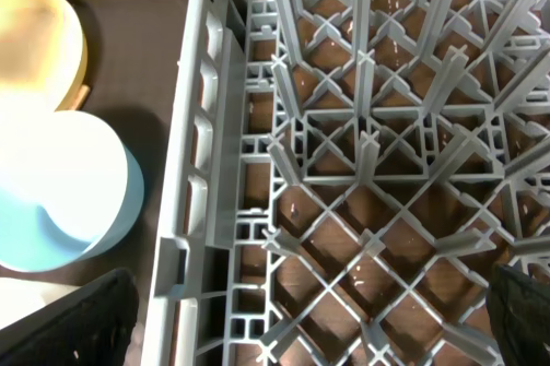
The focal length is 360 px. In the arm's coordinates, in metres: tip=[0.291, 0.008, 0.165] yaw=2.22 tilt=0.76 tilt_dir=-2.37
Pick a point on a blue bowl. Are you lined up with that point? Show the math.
Blue bowl: at (51, 202)
Where the gripper would land if lowered straight down: (332, 291)
Error right in the image ≈ -0.235 m
Error up in the image ≈ 0.069 m
Image right, in the arm's axes = (cos(yaw), sin(yaw)) = (cos(2.22), sin(2.22)) = (-0.605, 0.797)
Image up, in the arm's axes = (-sin(yaw), cos(yaw)) = (-0.797, -0.605)
Move = error right * image right + error up * image up = -0.235 * (-0.605, 0.797) + 0.069 * (-0.797, -0.605) = (0.087, -0.229) m
Goal = tip + move = (0.291, 0.008) + (0.087, -0.229) = (0.378, -0.221) m
Distance to move = sqrt(0.087^2 + (-0.229)^2) = 0.245 m
Lined up (within 0.02 m)? 0.245 >= 0.02, so no
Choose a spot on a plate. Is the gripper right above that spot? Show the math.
Plate: at (13, 61)
Where the gripper would land if lowered straight down: (332, 291)
Error right in the image ≈ -0.315 m
Error up in the image ≈ 0.215 m
Image right, in the arm's axes = (cos(yaw), sin(yaw)) = (cos(2.22), sin(2.22)) = (-0.605, 0.797)
Image up, in the arm's axes = (-sin(yaw), cos(yaw)) = (-0.797, -0.605)
Move = error right * image right + error up * image up = -0.315 * (-0.605, 0.797) + 0.215 * (-0.797, -0.605) = (0.019, -0.381) m
Goal = tip + move = (0.291, 0.008) + (0.019, -0.381) = (0.310, -0.373) m
Distance to move = sqrt(0.019^2 + (-0.381)^2) = 0.381 m
Lined up (within 0.02 m)? 0.381 >= 0.02, so no
